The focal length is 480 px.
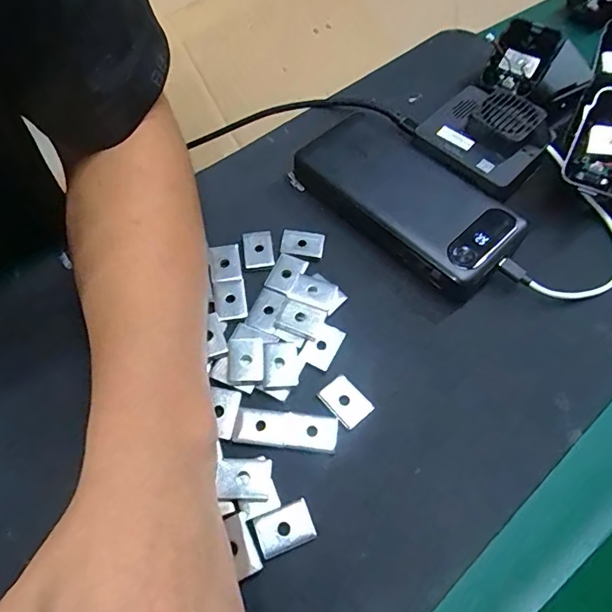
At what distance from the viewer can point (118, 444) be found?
20.1 cm

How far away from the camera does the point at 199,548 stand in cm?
20.1

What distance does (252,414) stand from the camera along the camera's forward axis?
10.57 inches

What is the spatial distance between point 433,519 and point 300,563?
0.233ft

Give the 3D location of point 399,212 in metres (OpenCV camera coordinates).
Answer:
(0.061, -0.061, 0.316)

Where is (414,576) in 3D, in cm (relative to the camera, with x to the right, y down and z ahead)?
(5.3, 13.2, 23.5)

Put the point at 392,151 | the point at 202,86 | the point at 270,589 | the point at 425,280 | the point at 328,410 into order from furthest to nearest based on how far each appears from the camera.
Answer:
the point at 202,86, the point at 392,151, the point at 425,280, the point at 328,410, the point at 270,589

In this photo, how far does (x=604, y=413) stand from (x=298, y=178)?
249mm

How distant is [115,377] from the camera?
0.718 ft

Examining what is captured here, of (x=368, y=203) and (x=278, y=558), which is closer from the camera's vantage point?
(x=278, y=558)

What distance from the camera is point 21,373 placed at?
0.291m

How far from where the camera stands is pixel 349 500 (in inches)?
9.83

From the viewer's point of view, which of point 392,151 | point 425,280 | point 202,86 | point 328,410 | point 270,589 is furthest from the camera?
point 202,86

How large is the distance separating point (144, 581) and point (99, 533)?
25 millimetres

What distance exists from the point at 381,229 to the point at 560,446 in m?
0.165

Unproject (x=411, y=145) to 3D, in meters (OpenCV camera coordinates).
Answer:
(0.075, -0.114, 0.345)

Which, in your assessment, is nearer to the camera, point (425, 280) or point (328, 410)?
point (328, 410)

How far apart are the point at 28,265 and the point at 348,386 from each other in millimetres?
226

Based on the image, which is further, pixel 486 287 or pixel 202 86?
pixel 202 86

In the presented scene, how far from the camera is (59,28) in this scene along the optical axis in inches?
8.40

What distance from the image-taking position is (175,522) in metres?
0.197

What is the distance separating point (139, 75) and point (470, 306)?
0.779 feet

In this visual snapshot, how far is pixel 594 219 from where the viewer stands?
344mm
